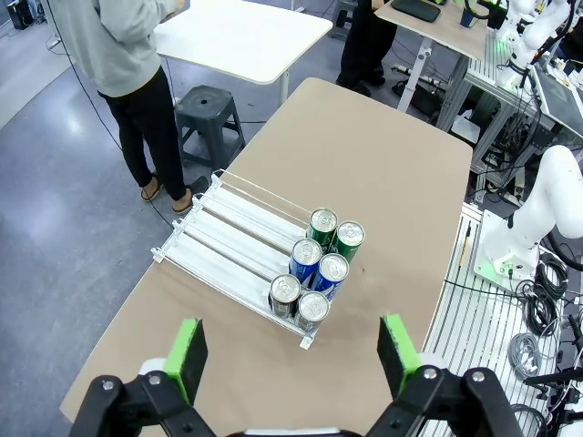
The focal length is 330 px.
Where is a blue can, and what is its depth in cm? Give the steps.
Pixel: (306, 252)
Edges: (290, 256), (317, 266)
Span in pixels = √((317 − 290)² + (266 − 256)²) = 29 px
Physical span ≈ 4.8 cm
Distance from the camera = focal length × physical span ÷ span in pixels = 330 × 4.8 ÷ 29 = 54.6 cm
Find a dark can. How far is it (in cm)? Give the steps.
Pixel: (332, 269)
Edges: (319, 268), (342, 281)
Span in pixels = √((342 − 319)² + (281 − 268)²) = 26 px
Physical span ≈ 4.5 cm
Distance from the camera = focal length × physical span ÷ span in pixels = 330 × 4.5 ÷ 26 = 57.1 cm
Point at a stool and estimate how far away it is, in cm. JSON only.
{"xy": [205, 109], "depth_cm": 160.6}
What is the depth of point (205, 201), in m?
0.75
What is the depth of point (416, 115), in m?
2.41
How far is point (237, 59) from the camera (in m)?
1.08
